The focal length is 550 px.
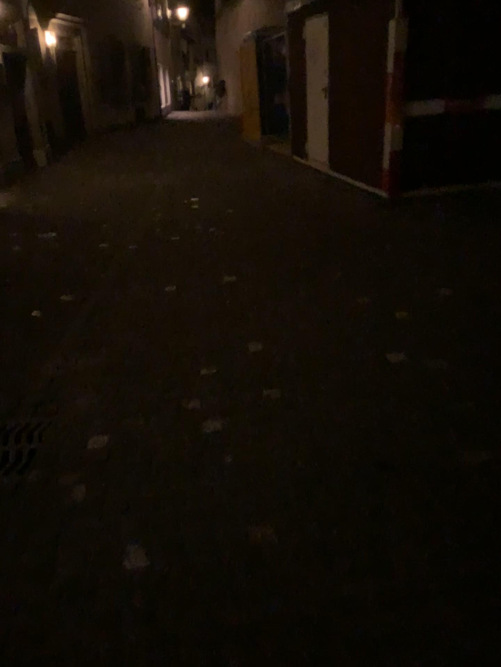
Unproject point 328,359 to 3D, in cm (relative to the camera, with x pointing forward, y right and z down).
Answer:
(314, 45, 19)

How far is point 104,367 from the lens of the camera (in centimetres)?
322

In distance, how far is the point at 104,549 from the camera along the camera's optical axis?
74.1 inches

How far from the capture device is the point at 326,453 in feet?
7.64

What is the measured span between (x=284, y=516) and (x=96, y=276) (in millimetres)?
3328

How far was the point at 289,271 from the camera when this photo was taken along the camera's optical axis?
15.0ft

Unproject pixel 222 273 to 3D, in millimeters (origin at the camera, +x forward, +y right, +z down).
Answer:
(4582, -229, -438)

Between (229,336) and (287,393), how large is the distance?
0.81 meters

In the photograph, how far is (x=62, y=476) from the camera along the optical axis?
89.8 inches

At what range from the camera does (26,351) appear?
11.3 ft

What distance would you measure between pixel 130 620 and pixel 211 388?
1419mm

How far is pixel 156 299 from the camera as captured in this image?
4.16 meters

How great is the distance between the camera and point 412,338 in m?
3.31

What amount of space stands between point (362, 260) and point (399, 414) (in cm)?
239

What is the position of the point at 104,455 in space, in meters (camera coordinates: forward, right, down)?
(2.41, -0.63, 0.57)

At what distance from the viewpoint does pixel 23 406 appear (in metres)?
2.87

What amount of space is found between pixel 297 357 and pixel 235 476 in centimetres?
112
